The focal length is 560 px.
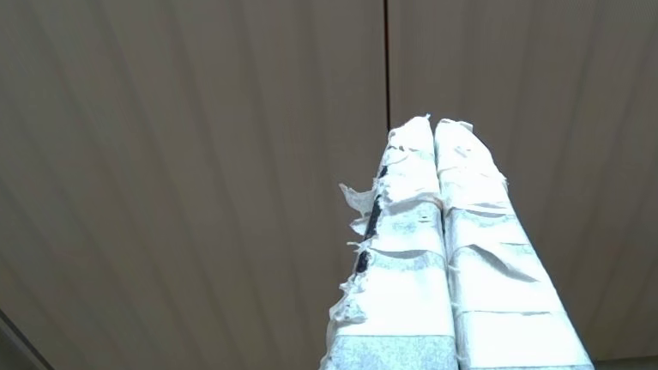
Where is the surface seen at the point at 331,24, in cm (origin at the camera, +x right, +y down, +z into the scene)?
(0.2, -11.1, 38.8)

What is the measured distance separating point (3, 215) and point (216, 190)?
0.661ft

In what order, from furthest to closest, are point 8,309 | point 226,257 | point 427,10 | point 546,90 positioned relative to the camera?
point 8,309
point 226,257
point 546,90
point 427,10

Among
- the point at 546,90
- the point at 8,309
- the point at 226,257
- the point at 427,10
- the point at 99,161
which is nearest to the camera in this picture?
the point at 427,10

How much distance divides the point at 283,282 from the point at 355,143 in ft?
0.674

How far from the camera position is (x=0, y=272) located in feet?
1.978

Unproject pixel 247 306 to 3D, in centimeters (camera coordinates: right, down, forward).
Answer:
(-8.9, 13.4, 63.3)

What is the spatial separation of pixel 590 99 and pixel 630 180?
0.115 m

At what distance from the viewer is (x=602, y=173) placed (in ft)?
1.596

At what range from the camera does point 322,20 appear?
0.385 meters

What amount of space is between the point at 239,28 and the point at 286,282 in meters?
0.298

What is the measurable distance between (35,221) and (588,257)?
0.548 metres

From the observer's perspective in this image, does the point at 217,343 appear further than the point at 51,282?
Yes

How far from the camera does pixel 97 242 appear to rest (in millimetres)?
559

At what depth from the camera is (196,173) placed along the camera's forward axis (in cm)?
49.1

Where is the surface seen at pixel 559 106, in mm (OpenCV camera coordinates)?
(185, -63, 432)

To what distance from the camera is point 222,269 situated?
58.7 centimetres

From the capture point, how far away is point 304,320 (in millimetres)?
654

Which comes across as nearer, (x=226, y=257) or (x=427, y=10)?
(x=427, y=10)

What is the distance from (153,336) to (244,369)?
0.419ft

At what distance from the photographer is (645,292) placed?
62.2 centimetres

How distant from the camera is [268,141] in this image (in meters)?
0.463

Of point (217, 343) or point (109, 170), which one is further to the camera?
point (217, 343)
